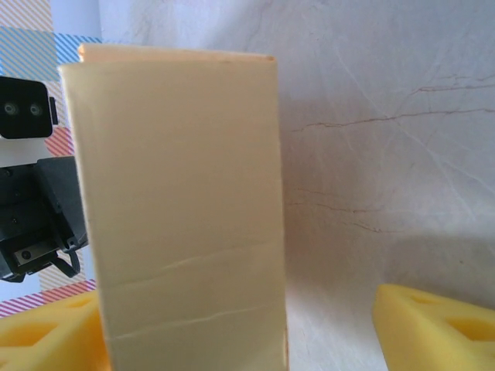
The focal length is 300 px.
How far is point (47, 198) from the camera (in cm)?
20.5
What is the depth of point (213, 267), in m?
0.066
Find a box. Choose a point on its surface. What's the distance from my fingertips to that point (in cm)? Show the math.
Where the fingertips would meet: at (248, 301), depth ≈ 9.3 cm
Box: at (186, 209), depth ≈ 6.2 cm
Forward = object depth - fingertip depth = 6.2 - 9.3 = -3.1 cm
Right of the fingertips ≈ -1.3 cm
Down from the fingertips ≈ -3.0 cm
Total distance = sqrt(forward^2 + right^2 + down^2) = sqrt((-3.1)^2 + (-1.3)^2 + (-3.0)^2) = 4.5 cm
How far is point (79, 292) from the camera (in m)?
0.690
